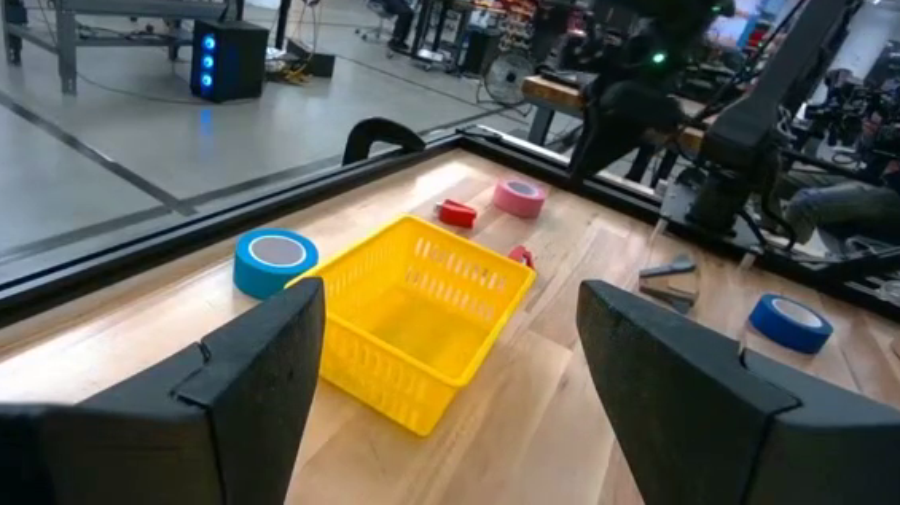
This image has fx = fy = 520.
(1) If the camera image were accidentally flipped horizontally twice, which side of the gripper would the light blue tape roll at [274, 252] be on, right or left?
Solution: left
(2) If I crop the image to keep only what lies right of the gripper, will the light blue tape roll still be in the crop?
Solution: no
